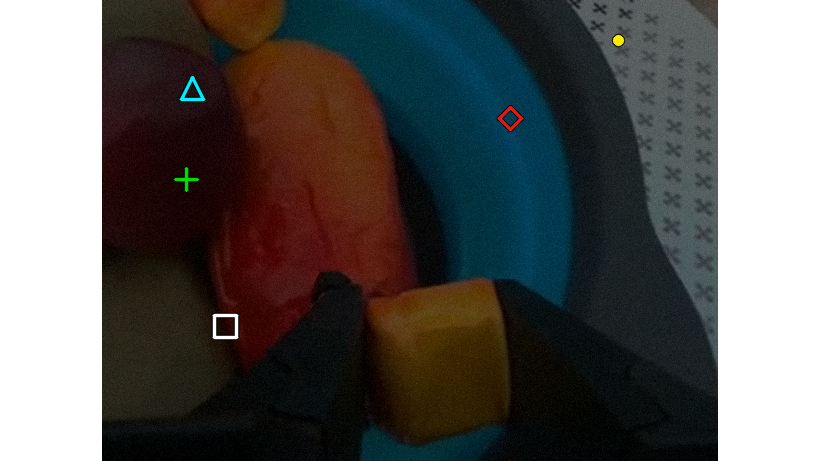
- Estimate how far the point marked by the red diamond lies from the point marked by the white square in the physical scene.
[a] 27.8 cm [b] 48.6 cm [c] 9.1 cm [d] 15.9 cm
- c
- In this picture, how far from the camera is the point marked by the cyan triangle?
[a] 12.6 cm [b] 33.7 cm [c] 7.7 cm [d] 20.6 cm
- a
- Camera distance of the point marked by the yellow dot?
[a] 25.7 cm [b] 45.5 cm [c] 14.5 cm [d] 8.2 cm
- a
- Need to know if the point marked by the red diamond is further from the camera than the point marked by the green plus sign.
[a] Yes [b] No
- a
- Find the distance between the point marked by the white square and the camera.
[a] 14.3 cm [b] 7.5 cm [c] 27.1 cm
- a
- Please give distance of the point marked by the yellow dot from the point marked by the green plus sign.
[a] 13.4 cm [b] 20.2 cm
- b
